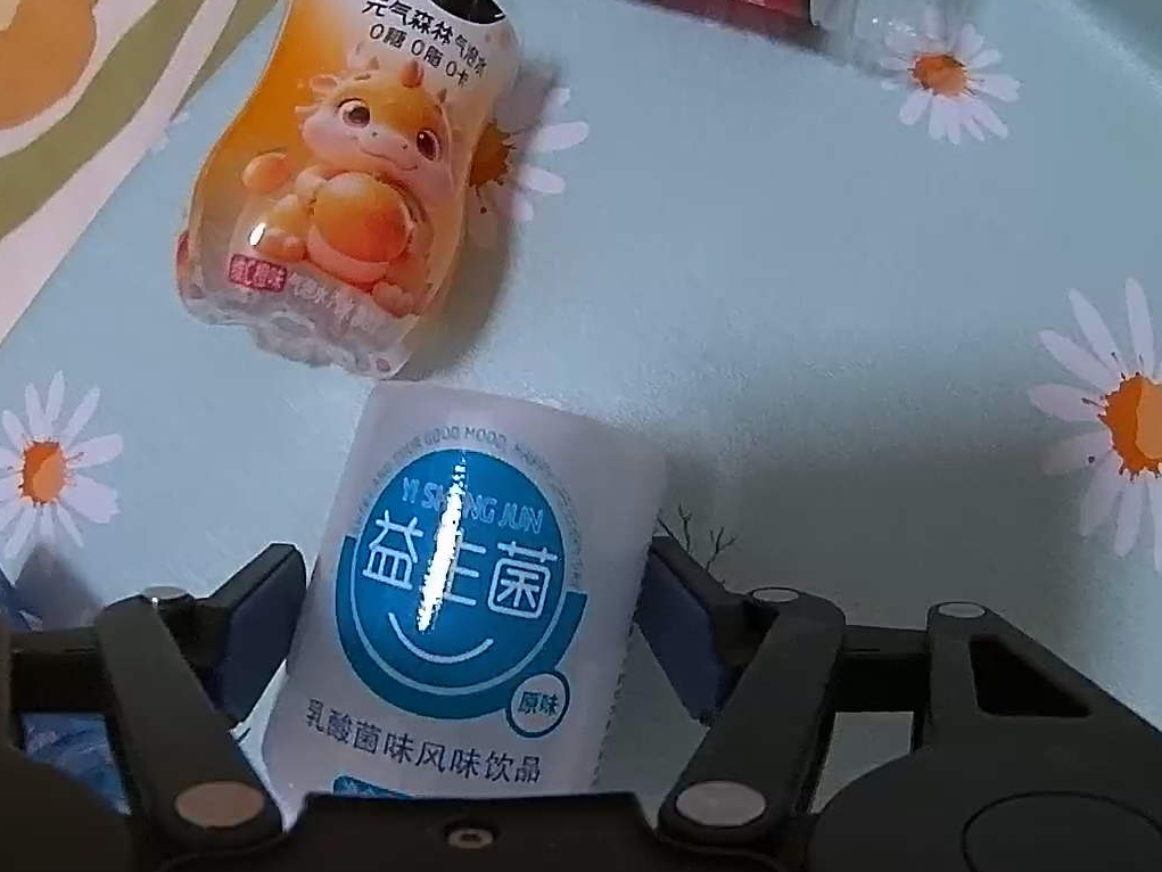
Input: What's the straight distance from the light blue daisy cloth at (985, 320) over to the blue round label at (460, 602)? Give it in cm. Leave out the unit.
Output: 13.5
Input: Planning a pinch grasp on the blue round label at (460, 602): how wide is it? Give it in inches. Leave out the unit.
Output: 1.5
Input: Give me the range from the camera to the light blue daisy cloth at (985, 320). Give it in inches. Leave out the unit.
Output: 6.5
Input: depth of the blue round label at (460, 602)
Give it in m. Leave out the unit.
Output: 0.116
